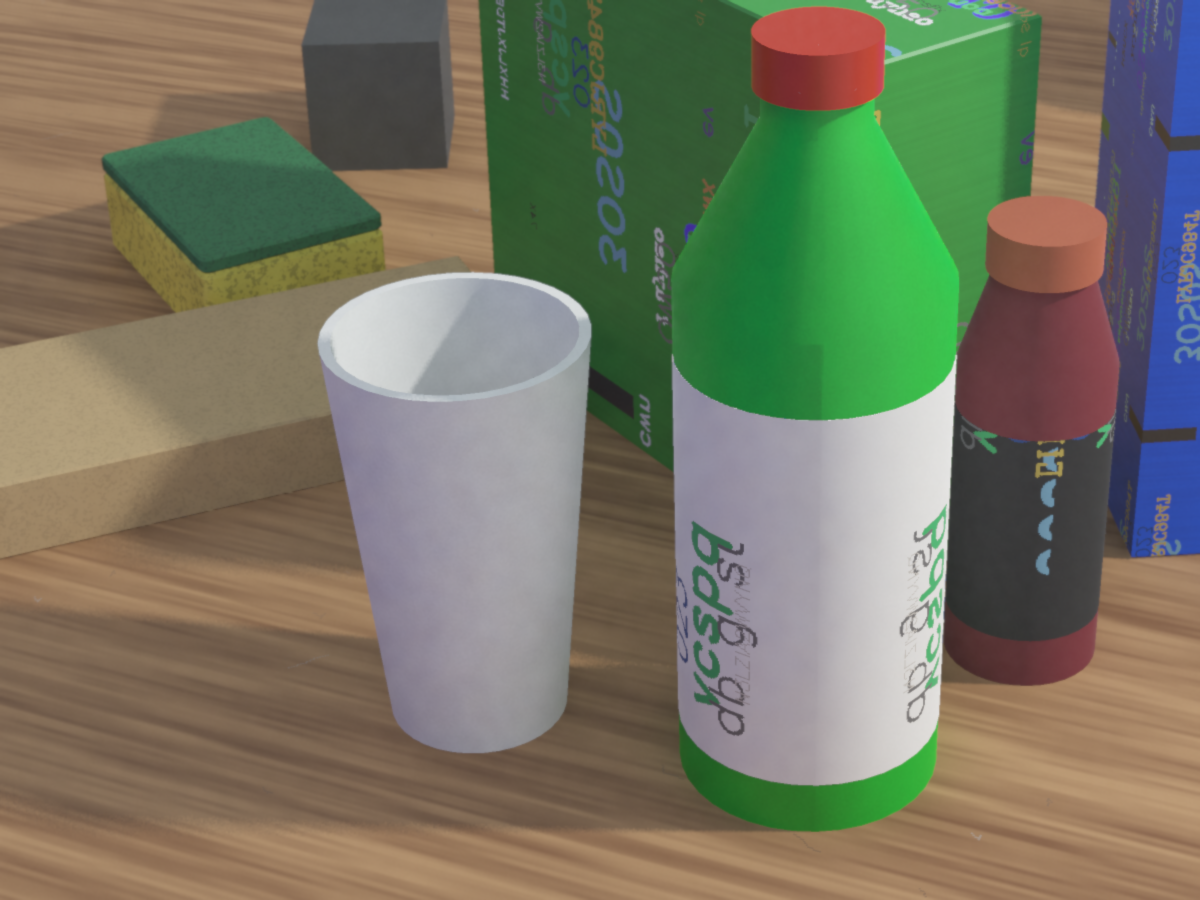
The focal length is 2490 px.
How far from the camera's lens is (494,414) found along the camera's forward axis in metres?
0.60

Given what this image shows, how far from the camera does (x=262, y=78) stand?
1.08 metres

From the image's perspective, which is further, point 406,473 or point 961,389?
point 961,389

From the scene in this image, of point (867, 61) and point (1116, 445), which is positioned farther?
point (1116, 445)

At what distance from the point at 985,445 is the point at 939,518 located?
0.05 meters

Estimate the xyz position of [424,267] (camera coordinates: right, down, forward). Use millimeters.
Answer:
(-60, -63, 857)

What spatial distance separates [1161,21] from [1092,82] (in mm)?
385

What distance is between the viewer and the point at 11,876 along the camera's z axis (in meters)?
0.63

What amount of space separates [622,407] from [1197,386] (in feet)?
0.61

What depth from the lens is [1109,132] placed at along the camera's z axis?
28.76 inches

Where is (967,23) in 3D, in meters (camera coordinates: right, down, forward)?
(0.097, -0.113, 0.659)

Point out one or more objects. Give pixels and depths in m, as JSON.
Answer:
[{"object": "block", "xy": [379, 84], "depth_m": 0.973}, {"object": "cup", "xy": [465, 494], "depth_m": 0.614}]

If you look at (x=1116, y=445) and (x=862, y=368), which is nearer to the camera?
(x=862, y=368)

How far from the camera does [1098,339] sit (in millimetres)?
638

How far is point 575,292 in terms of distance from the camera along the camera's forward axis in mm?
800

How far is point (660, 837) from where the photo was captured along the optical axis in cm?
63.2

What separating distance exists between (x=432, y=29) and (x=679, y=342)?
42.0 cm

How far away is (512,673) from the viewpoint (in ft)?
2.13
